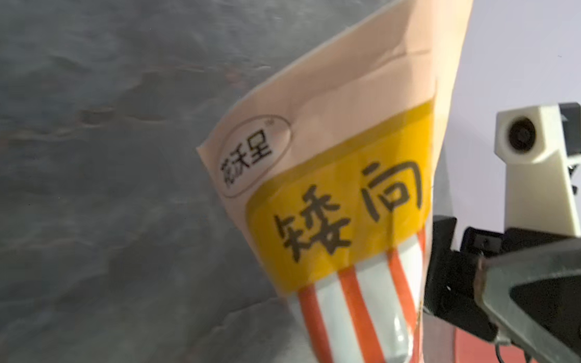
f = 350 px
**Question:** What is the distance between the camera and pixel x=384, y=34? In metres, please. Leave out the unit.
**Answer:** 0.069

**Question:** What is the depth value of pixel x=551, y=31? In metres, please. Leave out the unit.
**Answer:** 0.482

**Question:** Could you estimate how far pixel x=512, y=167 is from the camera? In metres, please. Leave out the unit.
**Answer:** 0.171

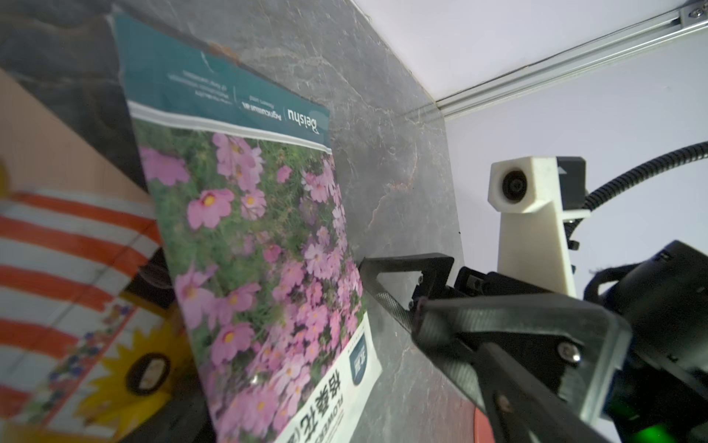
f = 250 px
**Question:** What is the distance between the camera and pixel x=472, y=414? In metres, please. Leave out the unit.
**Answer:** 0.408

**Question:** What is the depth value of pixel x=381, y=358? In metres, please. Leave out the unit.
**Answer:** 0.189

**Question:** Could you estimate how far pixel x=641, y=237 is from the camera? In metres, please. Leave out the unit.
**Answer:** 0.419

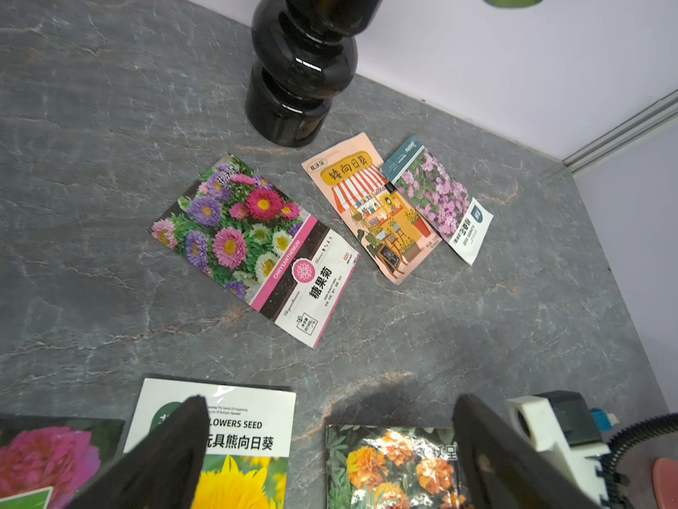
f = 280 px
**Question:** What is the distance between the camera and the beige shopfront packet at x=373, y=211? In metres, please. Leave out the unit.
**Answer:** 0.348

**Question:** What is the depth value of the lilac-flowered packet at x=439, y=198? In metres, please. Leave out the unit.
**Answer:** 0.409

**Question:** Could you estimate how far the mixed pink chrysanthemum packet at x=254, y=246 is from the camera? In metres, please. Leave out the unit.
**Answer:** 0.271

